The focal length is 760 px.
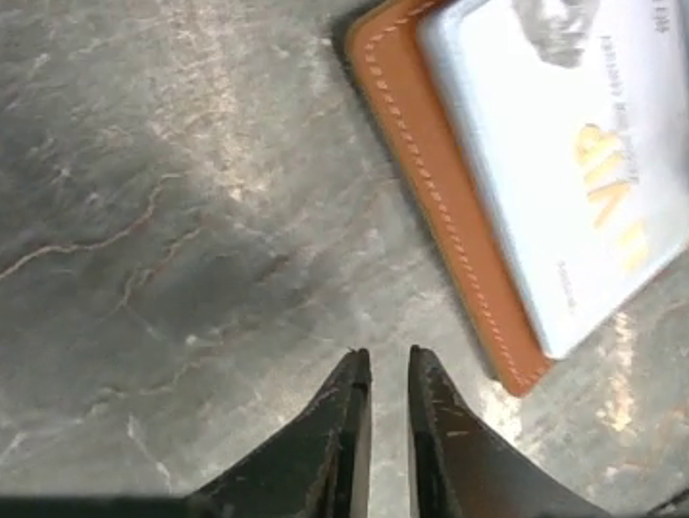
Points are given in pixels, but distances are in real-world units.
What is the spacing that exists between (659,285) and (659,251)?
0.025 meters

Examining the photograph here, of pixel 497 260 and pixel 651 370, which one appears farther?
pixel 651 370

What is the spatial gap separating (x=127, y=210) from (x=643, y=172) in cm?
11.6

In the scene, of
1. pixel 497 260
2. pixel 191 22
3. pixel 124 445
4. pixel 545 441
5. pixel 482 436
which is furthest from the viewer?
pixel 545 441

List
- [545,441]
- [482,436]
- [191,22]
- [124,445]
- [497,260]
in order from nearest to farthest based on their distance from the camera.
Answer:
[482,436] < [191,22] < [124,445] < [497,260] < [545,441]

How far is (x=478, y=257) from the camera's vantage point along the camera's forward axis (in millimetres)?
164

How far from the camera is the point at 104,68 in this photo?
0.397ft

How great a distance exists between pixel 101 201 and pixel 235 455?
0.062m

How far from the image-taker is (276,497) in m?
0.078

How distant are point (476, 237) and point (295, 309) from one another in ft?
0.138

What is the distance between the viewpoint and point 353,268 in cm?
15.7

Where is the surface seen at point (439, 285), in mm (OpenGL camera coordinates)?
(22, -6, -170)

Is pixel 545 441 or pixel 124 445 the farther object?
pixel 545 441

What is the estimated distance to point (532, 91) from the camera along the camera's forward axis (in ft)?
0.490

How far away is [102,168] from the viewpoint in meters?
0.126

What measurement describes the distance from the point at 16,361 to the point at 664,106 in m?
0.144

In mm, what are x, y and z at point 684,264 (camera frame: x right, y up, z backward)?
(98, -2, -210)

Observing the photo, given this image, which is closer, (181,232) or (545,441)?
(181,232)

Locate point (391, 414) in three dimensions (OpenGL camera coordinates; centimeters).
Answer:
(1.1, -3.7, -17.7)

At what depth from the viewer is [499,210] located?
157mm

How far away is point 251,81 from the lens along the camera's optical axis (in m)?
0.133

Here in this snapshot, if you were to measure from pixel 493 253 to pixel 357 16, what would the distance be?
6.0cm

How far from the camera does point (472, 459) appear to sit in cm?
8.9
